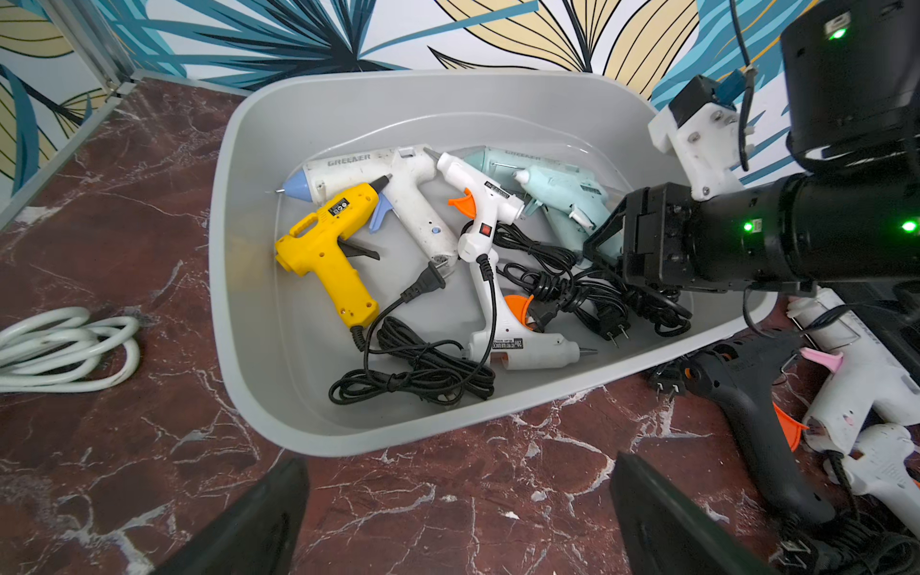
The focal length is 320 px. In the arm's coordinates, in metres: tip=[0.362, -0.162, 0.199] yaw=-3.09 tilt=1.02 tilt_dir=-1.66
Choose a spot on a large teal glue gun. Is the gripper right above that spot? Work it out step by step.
Large teal glue gun: at (563, 188)
Spot straight below the gripper: (409, 480)
Error right in the image ≈ 0.147 m
Error up in the image ≈ 0.266 m
Image right, in the arm's axes = (cos(yaw), sin(yaw)) = (cos(-3.09), sin(-3.09)) = (-0.999, -0.052)
Image up, in the arm's axes = (-sin(yaw), cos(yaw)) = (0.052, -0.999)
Move = error right × image right + error up × image up = 0.147 × (-0.999, -0.052) + 0.266 × (0.052, -0.999) = (-0.133, -0.273) m
Goal = tip + move = (0.362, -0.162) + (-0.133, -0.273) = (0.229, -0.435) m
Distance to move = √((-0.133)² + (-0.273)²) = 0.304 m
Lined up (within 0.02 m)? 0.304 ≥ 0.02, so no
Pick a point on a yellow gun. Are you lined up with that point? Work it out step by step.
Yellow gun: at (311, 252)
Spot straight below the gripper: (409, 480)
Error right in the image ≈ -0.103 m
Error up in the image ≈ 0.168 m
Image right, in the arm's axes = (cos(yaw), sin(yaw)) = (cos(-3.09), sin(-3.09)) = (-0.999, -0.052)
Image up, in the arm's axes = (-sin(yaw), cos(yaw)) = (0.052, -0.999)
Move = error right × image right + error up × image up = -0.103 × (-0.999, -0.052) + 0.168 × (0.052, -0.999) = (0.112, -0.162) m
Goal = tip + move = (0.362, -0.162) + (0.112, -0.162) = (0.474, -0.324) m
Distance to move = √(0.112² + (-0.162)²) = 0.197 m
Lined up (within 0.02 m)? 0.197 ≥ 0.02, so no
